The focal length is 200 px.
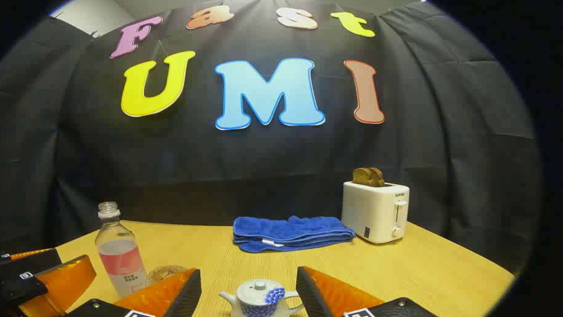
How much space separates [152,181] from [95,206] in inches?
14.36

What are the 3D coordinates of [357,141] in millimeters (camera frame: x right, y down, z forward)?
(309, -87, 753)

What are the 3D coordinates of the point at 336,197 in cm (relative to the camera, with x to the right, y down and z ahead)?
(21.5, 16.4, 72.4)

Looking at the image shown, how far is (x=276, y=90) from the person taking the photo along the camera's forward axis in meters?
0.728

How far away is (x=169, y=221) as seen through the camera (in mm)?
633

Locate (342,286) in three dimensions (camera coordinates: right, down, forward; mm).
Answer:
(45, 92, 99)

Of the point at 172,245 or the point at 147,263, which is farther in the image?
the point at 172,245

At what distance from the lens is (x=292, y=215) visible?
69.8 centimetres

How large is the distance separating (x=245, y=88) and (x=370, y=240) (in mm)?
725

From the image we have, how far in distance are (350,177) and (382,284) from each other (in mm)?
515

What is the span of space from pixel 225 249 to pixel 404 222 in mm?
508

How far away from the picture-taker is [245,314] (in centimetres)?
16.5

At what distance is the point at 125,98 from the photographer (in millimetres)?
611

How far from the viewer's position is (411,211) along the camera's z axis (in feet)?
2.182

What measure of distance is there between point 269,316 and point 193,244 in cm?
39.5

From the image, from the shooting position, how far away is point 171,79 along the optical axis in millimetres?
664

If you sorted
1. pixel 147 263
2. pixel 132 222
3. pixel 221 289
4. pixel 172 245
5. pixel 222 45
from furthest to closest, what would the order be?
pixel 222 45 → pixel 132 222 → pixel 172 245 → pixel 147 263 → pixel 221 289

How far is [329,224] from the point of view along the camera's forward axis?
59.7 cm

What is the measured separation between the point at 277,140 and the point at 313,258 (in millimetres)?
465

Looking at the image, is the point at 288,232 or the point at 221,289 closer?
the point at 221,289

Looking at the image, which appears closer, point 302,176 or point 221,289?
point 221,289

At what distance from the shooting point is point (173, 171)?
65.1 cm

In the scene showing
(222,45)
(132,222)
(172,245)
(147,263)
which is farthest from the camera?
(222,45)
